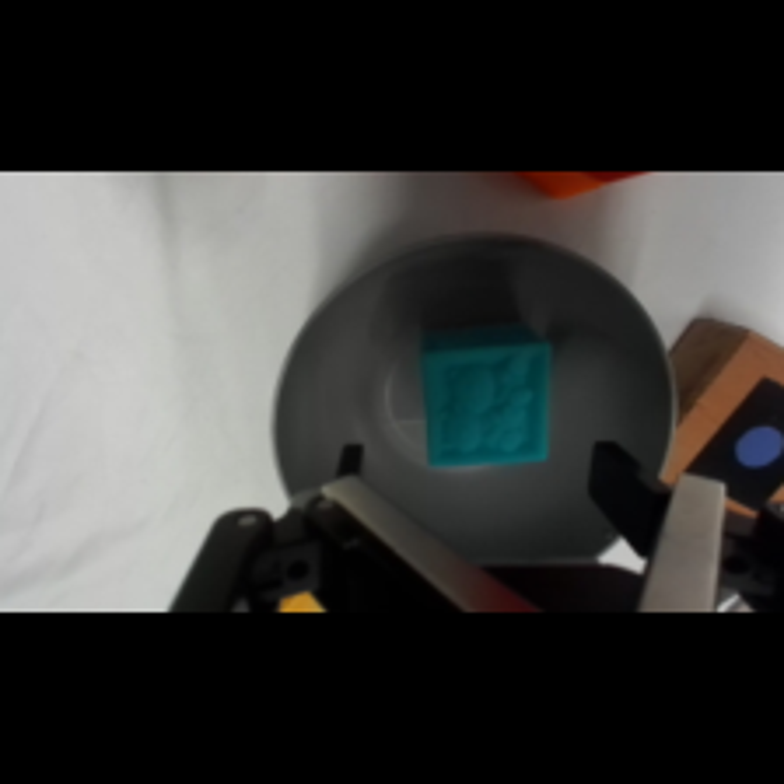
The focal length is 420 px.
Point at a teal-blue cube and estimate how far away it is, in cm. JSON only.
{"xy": [484, 390], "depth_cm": 19.3}
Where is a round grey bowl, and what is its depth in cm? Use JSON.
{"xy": [351, 372], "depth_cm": 23.3}
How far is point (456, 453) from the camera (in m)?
0.202
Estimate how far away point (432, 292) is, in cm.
22.3
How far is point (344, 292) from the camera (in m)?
0.175
